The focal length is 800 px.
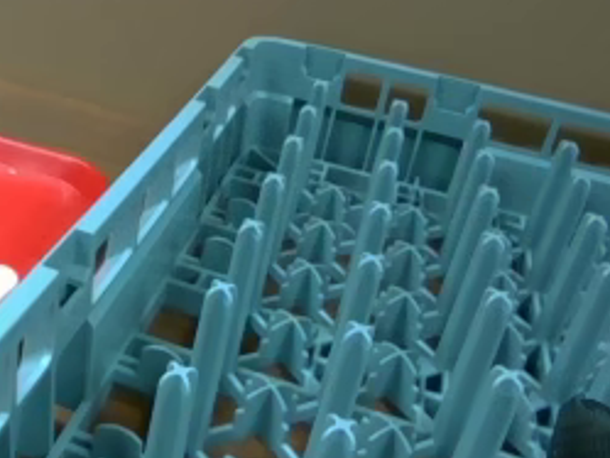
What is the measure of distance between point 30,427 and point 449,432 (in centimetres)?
18.2

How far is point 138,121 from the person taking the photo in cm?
64.1

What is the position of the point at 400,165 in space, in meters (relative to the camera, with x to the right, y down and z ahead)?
(0.067, -0.047, 0.593)

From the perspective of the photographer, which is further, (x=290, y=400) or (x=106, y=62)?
(x=106, y=62)

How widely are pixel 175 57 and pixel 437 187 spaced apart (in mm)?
225

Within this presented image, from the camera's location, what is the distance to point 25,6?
0.62m

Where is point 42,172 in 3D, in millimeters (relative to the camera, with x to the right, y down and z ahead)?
(-177, -37, 519)

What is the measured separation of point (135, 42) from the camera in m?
0.62

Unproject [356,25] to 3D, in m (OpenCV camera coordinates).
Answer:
(0.037, -0.150, 0.587)

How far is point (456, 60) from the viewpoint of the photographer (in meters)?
0.59

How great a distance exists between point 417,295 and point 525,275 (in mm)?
86

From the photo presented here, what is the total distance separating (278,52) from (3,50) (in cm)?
25.2

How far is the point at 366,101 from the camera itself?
1.923 feet

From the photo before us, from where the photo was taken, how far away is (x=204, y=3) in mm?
598

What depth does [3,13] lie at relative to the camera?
0.63 metres

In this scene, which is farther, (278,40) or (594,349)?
(278,40)

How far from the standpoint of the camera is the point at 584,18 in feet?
1.84

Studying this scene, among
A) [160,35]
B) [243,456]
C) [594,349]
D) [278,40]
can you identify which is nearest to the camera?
[243,456]

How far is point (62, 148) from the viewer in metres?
0.57

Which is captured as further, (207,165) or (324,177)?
(324,177)

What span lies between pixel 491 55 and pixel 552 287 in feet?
0.60

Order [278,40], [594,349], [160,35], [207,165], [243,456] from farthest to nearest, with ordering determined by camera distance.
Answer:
[160,35]
[278,40]
[207,165]
[594,349]
[243,456]

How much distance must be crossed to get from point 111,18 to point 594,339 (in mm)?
415
